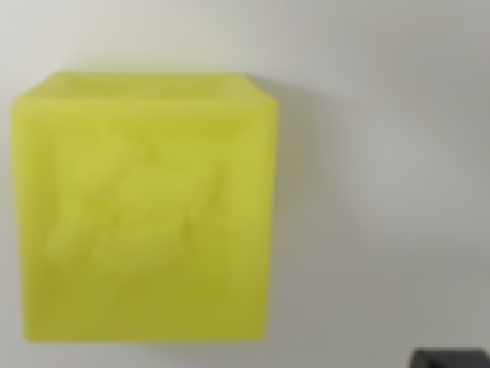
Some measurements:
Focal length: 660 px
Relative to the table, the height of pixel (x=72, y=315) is fifty-three millimetres.
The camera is one hundred eighty-nine millimetres above the table.
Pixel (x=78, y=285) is fifty-three millimetres above the table.
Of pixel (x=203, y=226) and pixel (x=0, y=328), pixel (x=0, y=328) is lower.
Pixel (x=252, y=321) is fifty-three millimetres above the table.
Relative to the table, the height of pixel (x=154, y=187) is fifty-two millimetres.
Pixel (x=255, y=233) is fifty-three millimetres above the table.
